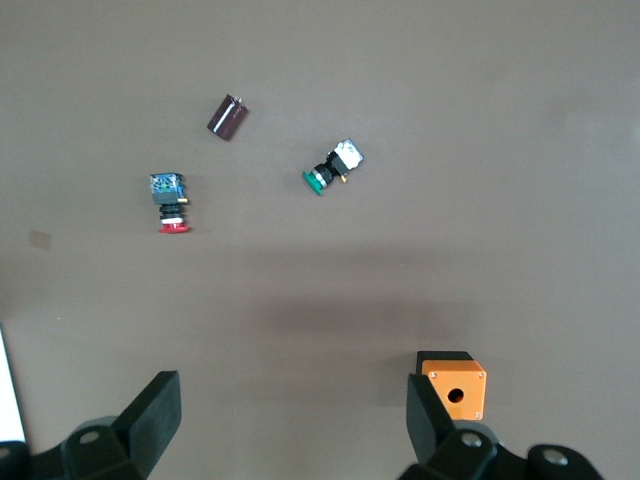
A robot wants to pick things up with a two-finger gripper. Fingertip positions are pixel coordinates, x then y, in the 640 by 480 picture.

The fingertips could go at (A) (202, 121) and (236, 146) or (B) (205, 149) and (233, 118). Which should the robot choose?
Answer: A

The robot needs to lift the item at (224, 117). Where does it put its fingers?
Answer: [[212, 107], [245, 130]]

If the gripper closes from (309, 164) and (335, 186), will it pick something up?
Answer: Yes

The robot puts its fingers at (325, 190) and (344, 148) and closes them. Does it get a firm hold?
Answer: No

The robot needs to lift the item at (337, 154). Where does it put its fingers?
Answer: [[320, 151], [349, 187]]

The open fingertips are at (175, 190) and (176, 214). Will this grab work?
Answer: No

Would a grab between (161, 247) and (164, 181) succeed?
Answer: No

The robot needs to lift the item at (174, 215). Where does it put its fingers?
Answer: [[153, 205], [196, 200]]

